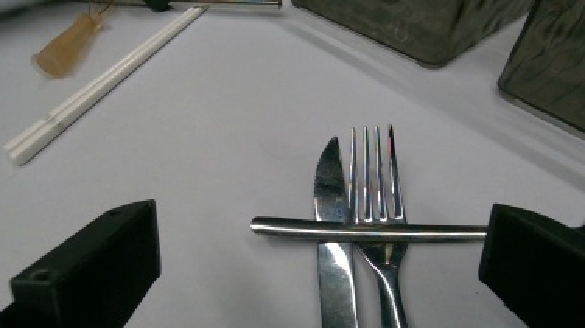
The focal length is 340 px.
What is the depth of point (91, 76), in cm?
25.2
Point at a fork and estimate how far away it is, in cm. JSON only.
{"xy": [381, 254], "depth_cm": 13.4}
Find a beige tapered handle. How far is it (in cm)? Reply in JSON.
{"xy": [55, 61], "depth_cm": 25.2}
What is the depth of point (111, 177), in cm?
18.3
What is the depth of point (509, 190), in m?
0.15
